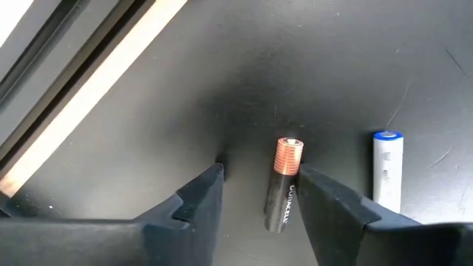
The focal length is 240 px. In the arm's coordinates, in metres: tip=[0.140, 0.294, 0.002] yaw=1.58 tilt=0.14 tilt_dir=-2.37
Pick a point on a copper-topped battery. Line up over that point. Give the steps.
Copper-topped battery: at (284, 184)
Spot straight below the gripper: (260, 177)
Offset right in the picture ≈ 0.010 m
Offset up in the picture ≈ 0.000 m
Picture right, in the arm's axes = (cos(yaw), sin(yaw)) = (cos(1.58), sin(1.58)) = (-0.009, 1.000)
Picture up, in the arm's axes = (-sin(yaw), cos(yaw)) = (-1.000, -0.009)
Move = offset right × picture right + offset up × picture up = 0.010 × (-0.009, 1.000) + 0.000 × (-1.000, -0.009) = (0.000, 0.010) m
New position = tip + move = (0.140, 0.294) + (0.000, 0.010) = (0.140, 0.304) m
Length of the move = √(0.000² + 0.010²) = 0.010 m
Already lined up (within 0.02 m)? 0.010 < 0.02, so yes
